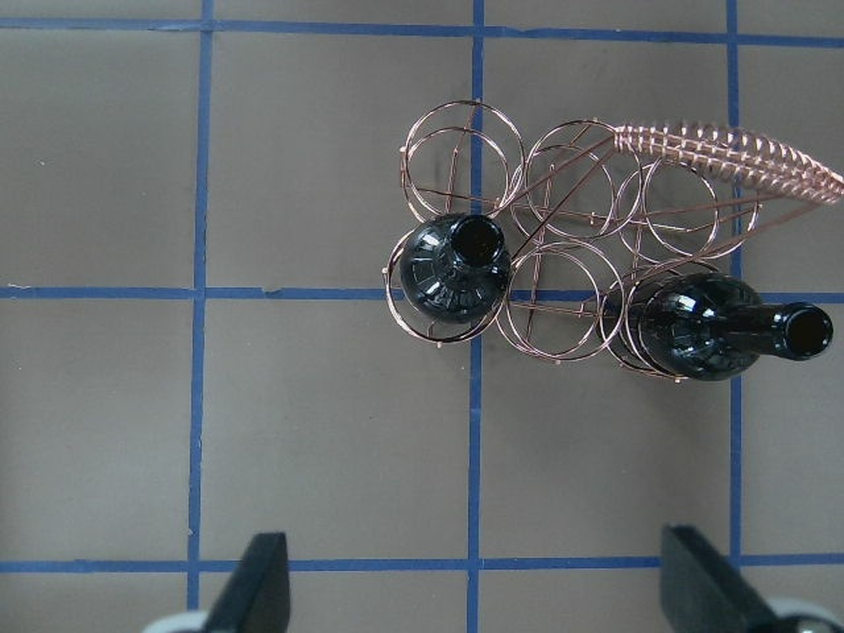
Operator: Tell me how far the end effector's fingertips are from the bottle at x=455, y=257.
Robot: 0.157 metres
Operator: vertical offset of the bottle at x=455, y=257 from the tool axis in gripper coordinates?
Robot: 0.074 metres up
